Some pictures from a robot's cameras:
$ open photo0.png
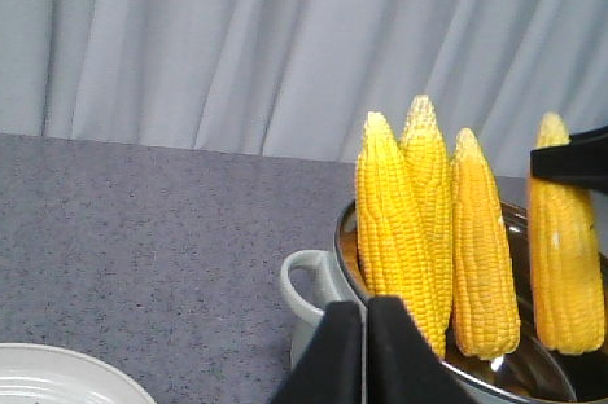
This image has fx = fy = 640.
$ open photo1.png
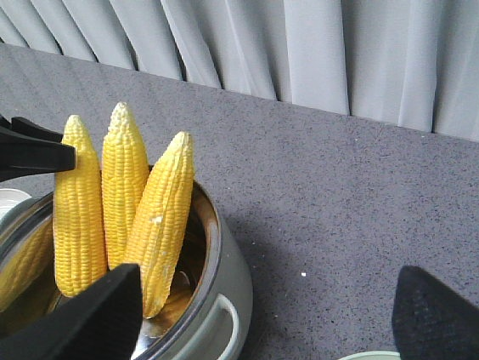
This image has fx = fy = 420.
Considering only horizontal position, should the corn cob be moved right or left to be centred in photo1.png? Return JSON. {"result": "right"}
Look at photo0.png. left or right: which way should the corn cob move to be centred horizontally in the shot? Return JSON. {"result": "left"}
